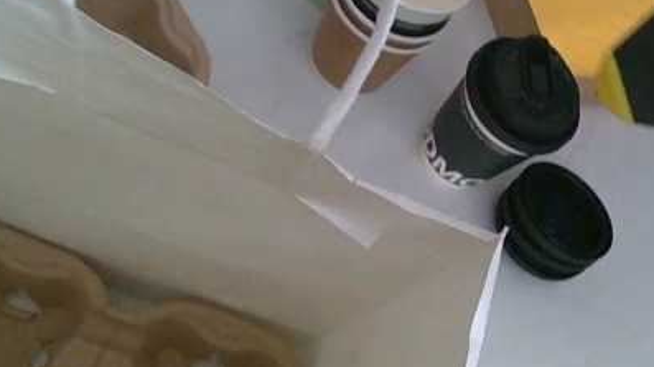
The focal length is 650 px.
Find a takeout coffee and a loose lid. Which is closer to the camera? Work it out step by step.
Takeout coffee: pixel (499, 111), depth ~ 42.5 cm
Loose lid: pixel (555, 224), depth ~ 50.3 cm
Depths: 42.5 < 50.3
Closer: takeout coffee
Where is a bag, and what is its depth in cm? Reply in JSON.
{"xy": [203, 167], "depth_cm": 22.7}
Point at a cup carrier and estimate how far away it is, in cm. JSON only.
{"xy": [104, 364], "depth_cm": 33.9}
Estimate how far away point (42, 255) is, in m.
0.34
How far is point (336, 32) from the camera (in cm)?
45.2
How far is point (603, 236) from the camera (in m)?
0.51
